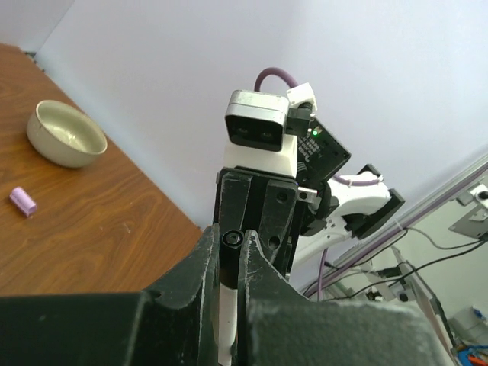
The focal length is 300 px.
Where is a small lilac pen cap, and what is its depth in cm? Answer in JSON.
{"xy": [19, 197], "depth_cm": 44.4}
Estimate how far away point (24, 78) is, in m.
0.677
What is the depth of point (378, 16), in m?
0.708
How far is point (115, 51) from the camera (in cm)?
79.9
